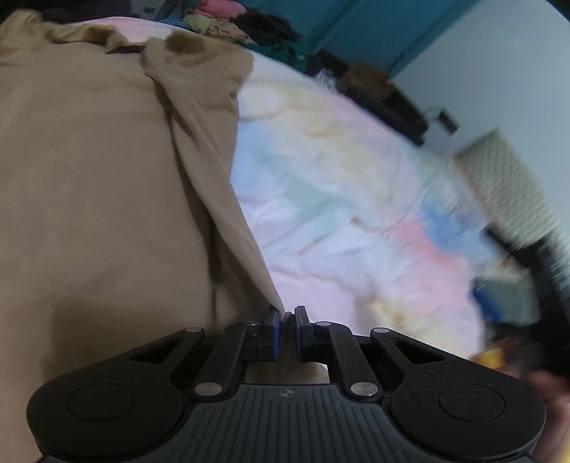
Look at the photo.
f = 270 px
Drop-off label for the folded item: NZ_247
Prompt: depth from camera for the point at 503,210
No need to be exact.
Response: roughly 100cm

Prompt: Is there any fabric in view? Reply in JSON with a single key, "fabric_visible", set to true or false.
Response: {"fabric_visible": true}

Prompt: Distance of the point at 63,245 relative to the tan garment seen at 100,199? No need to be exact.
Response: roughly 5cm

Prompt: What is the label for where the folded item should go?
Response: The folded item should go to NZ_247.

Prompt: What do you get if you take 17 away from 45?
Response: Twenty-eight

Prompt: distance the point at 503,210 and the point seen at 338,199
No need to be exact.
Response: roughly 115cm

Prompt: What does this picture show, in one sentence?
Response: A black gripper is held close to a spread of rumpled fabric, with a large brownish piece on the left and a pale, multicoloured piece beside it.

Prompt: How much distance separates the camera from the tan garment seen at 100,199? No need to be exact.
Response: roughly 19cm

